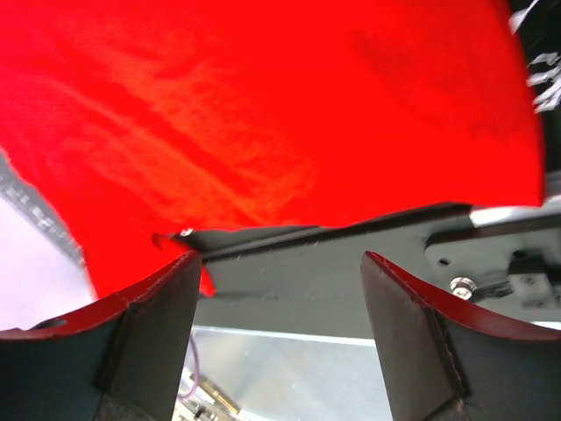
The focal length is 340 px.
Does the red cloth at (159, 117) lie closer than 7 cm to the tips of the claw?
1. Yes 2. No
2.

